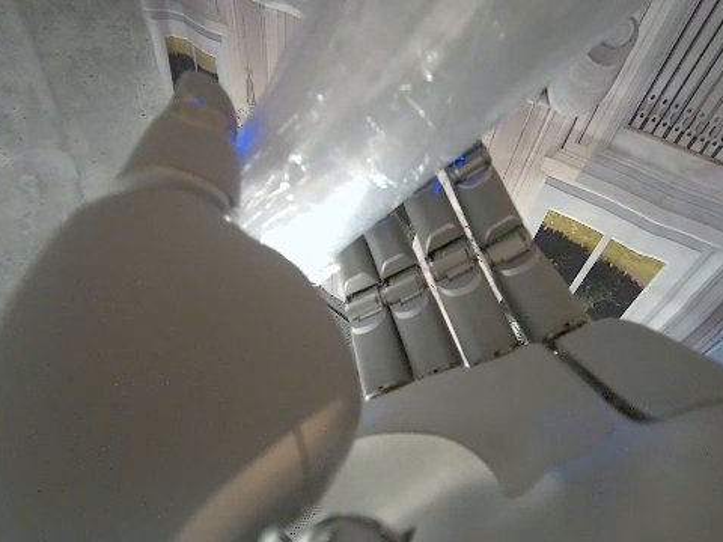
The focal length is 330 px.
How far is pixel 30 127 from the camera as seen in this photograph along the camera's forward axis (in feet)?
2.600

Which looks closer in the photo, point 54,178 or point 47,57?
point 47,57

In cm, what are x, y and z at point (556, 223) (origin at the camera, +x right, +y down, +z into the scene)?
(29.1, -6.5, 47.4)

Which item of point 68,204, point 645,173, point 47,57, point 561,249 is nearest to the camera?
point 645,173

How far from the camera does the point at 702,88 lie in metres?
0.339

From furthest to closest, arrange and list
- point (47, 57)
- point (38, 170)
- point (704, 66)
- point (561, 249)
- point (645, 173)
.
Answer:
1. point (38, 170)
2. point (47, 57)
3. point (561, 249)
4. point (645, 173)
5. point (704, 66)

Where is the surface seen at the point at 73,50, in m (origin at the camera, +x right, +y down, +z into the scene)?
(-0.599, -0.425, 0.783)

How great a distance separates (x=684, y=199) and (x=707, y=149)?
0.055 m

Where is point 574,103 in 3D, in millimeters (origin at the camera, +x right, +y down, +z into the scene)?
(273, -197, 409)

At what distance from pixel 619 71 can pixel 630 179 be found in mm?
120

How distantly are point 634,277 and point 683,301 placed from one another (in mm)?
68

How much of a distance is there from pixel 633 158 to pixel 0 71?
3.582ft

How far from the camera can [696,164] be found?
1.182ft

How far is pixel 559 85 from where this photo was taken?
41.1cm

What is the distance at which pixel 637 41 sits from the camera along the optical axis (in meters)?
0.356

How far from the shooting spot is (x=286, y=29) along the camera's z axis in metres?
0.641

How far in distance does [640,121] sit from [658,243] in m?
0.149

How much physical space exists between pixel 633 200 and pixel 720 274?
0.140 m

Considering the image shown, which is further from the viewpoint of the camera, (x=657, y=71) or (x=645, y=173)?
(x=645, y=173)

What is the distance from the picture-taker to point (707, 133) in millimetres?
346

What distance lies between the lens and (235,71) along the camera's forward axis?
0.743 meters

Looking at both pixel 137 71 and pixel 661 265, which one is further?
pixel 137 71

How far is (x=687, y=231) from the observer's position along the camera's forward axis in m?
0.390
